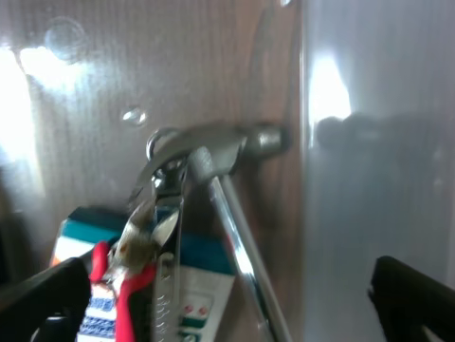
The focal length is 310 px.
(1) Along the approach axis only, how far from the fingertips to the hammer at pixel (213, 145)? Tell me briefly.
Solution: About 2.3 inches.
(2) I need to line up with the hammer at pixel (213, 145). How far sideways? Tell me briefly.
Solution: Approximately 0.2 inches to the left.
